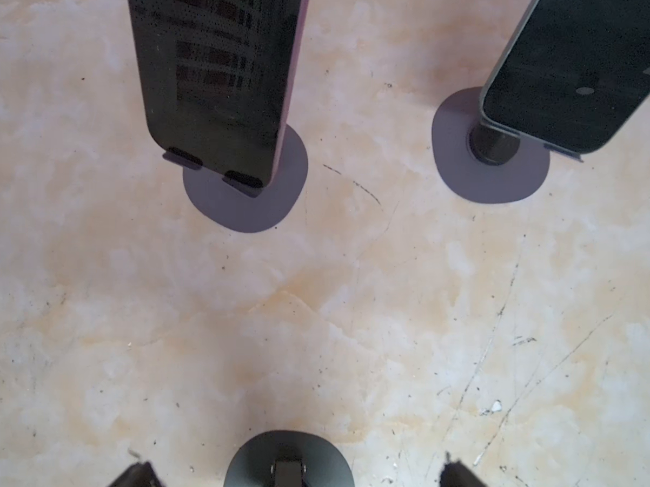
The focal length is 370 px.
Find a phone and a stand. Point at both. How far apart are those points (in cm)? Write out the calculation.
Phone: at (217, 13), depth: about 13.8 cm
Stand: at (491, 166), depth: about 25.9 cm
Offset in the image plane: about 16.9 cm
Depth offset = 25.9 - 13.8 = 12.1 cm
Total distance = sqrt(offset in the image plane^2 + depth offset^2) = sqrt(16.9^2 + 12.1^2) = 20.8 cm
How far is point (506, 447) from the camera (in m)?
0.235
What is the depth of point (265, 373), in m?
0.239
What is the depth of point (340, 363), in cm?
24.1
